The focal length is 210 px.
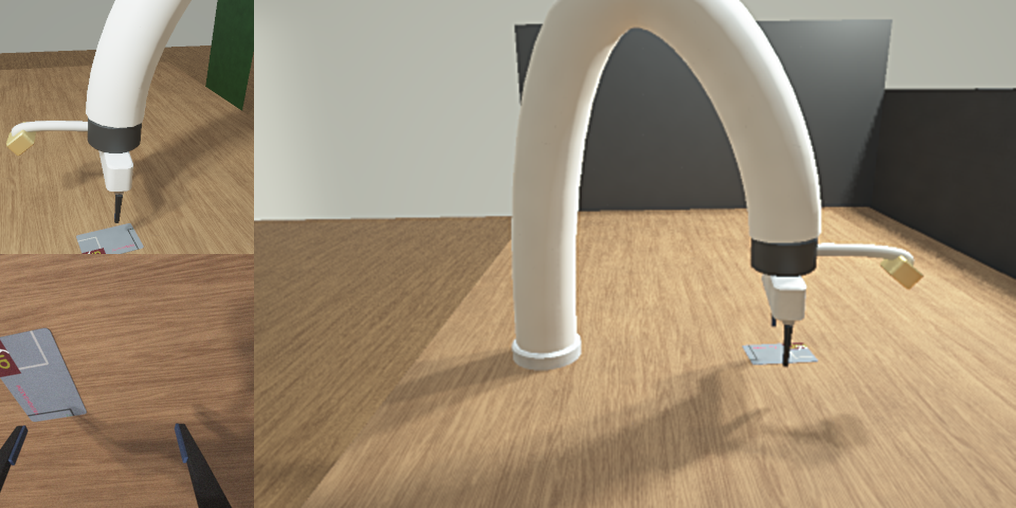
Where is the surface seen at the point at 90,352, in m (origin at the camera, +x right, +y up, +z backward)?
(-0.027, 0.020, -0.150)

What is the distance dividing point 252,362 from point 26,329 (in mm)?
165

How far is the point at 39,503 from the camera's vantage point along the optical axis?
31.3cm

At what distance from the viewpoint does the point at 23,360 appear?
0.15m

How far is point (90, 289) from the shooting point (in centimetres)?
12.3

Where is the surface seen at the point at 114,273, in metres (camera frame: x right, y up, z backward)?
(-0.007, 0.061, -0.118)

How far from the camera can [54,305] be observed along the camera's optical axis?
0.418ft

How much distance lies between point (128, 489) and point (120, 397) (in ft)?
0.58

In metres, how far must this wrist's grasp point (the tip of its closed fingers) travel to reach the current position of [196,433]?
0.12

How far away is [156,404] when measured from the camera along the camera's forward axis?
18.6 cm

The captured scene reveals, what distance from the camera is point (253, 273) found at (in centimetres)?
12.2

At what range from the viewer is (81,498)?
1.004 feet

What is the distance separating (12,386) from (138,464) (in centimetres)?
16.4

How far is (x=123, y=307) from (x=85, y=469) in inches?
8.00

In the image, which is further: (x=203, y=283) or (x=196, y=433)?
(x=196, y=433)

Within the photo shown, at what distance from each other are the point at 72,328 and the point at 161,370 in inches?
2.86

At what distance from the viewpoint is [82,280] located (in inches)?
4.70

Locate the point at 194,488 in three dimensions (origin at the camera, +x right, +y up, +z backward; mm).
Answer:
(37, -58, -115)

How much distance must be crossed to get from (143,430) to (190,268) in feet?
0.47

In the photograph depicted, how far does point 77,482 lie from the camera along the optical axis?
274 millimetres

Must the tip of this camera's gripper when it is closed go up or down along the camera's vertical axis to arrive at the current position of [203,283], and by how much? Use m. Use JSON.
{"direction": "up", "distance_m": 0.089}
